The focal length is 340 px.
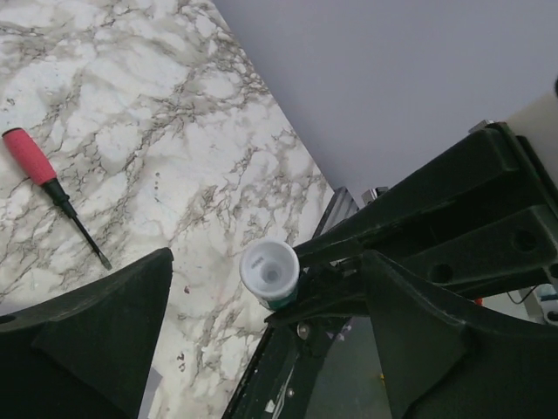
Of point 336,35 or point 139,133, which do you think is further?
point 336,35

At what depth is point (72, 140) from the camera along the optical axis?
38.2cm

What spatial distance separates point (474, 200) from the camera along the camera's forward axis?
0.149m

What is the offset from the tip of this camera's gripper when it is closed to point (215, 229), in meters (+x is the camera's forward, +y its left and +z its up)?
(0.355, 0.091, -0.004)

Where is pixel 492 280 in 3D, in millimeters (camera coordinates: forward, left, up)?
(164, -102, -32)

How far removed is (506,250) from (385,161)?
659 millimetres

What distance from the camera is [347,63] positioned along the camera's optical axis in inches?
26.30

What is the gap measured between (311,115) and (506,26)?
375 millimetres

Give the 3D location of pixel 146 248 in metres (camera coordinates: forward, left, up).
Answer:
(0.411, 0.163, -0.042)

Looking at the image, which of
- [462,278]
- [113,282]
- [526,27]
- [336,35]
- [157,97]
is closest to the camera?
[113,282]

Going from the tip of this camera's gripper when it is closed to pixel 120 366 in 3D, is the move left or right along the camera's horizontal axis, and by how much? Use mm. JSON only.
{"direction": "left", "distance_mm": 41}

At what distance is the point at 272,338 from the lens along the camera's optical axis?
52.2cm

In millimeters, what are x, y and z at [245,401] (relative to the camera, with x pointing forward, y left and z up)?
(451, 49, -249)

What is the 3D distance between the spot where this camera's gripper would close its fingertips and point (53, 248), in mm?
289

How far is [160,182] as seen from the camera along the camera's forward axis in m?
0.454

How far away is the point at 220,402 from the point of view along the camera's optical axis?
0.425 meters

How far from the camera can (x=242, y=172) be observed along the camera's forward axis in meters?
0.587

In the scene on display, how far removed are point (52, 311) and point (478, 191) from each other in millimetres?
155

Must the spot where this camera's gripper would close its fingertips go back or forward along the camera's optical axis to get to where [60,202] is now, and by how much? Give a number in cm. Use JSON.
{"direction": "forward", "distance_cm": 19.3}

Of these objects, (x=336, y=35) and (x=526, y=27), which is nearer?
(x=526, y=27)

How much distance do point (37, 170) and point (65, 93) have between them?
116mm

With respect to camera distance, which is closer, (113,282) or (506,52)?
(113,282)

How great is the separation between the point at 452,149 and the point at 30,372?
6.17 inches

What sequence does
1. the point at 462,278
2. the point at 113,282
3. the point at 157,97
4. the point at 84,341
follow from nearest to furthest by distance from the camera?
the point at 84,341 < the point at 113,282 < the point at 462,278 < the point at 157,97

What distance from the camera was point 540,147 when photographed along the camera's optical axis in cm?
13.7

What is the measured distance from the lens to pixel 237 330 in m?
0.480

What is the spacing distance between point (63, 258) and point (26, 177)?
88 mm
